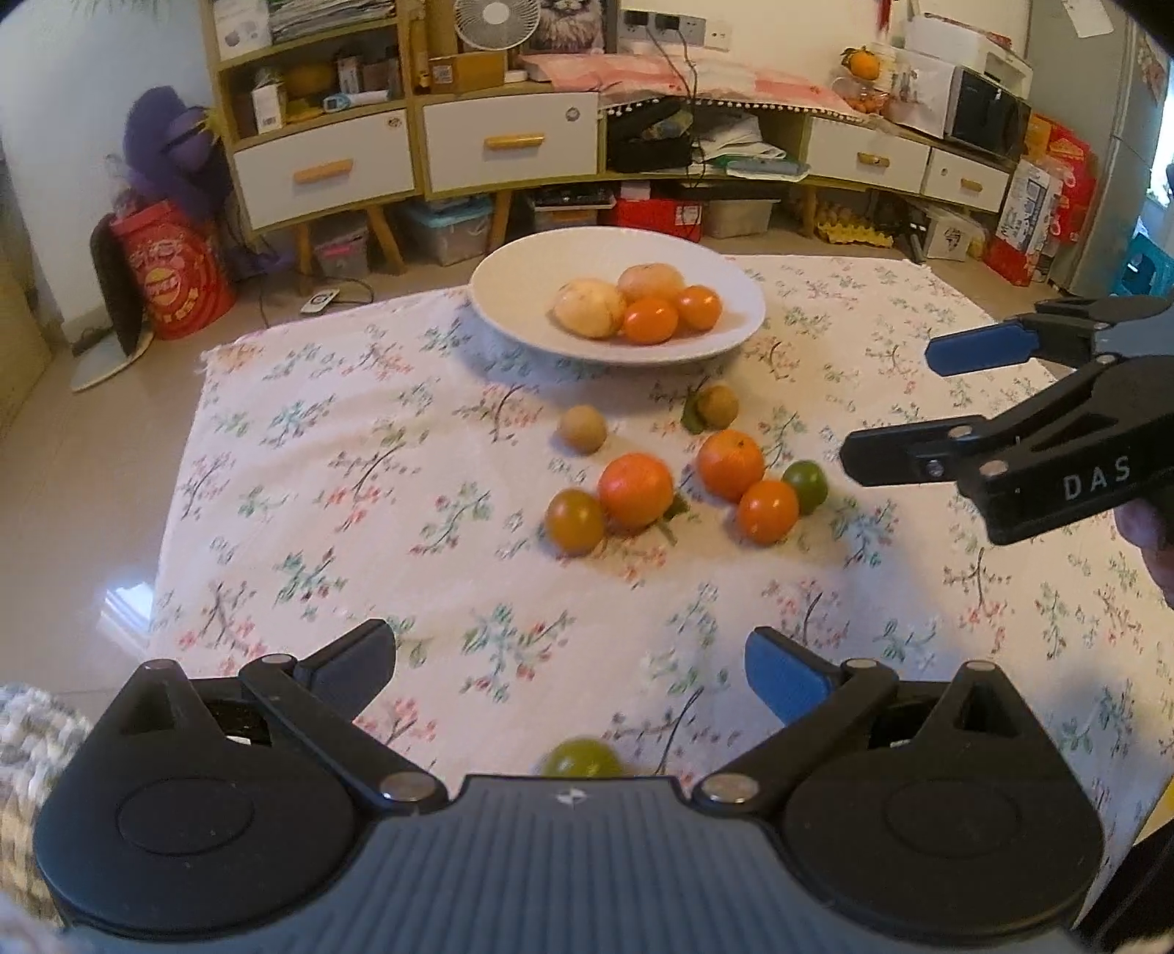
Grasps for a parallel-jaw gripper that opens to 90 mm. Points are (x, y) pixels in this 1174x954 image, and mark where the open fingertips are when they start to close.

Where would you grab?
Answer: [[542, 486], [685, 544]]

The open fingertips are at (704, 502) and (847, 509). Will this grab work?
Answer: No

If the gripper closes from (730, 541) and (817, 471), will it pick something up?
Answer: Yes

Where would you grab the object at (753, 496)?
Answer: [[754, 562], [798, 458]]

